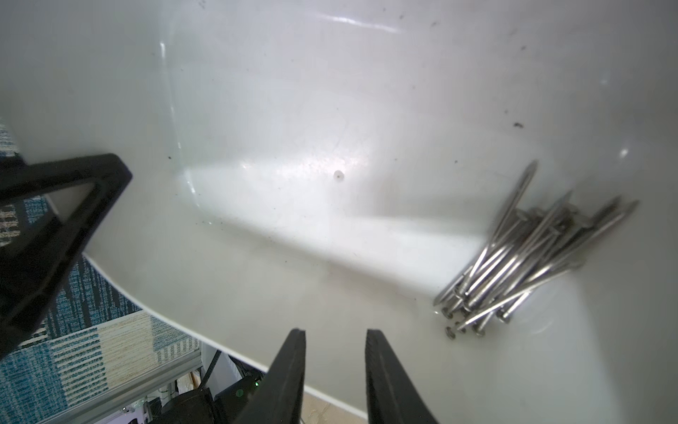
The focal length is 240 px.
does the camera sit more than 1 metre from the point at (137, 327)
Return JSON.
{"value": false}
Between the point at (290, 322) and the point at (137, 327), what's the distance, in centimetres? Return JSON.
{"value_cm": 59.1}
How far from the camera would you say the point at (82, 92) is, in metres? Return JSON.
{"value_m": 0.108}
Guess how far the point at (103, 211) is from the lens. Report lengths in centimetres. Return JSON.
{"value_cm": 12.1}
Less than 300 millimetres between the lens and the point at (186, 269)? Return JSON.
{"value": true}
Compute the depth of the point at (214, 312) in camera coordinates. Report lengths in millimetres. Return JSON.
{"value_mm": 143}
